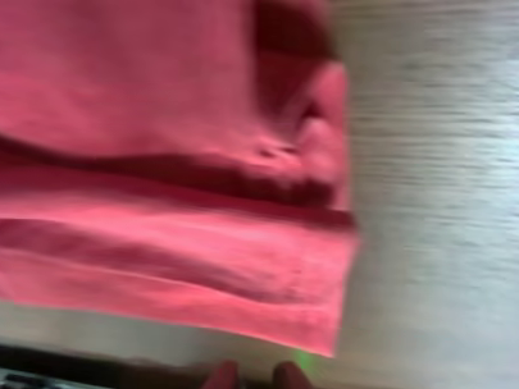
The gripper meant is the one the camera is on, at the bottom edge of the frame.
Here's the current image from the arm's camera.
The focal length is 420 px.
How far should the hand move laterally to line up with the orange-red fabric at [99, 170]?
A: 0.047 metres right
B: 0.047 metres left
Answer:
B
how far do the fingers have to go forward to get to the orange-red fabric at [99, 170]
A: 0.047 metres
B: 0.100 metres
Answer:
A
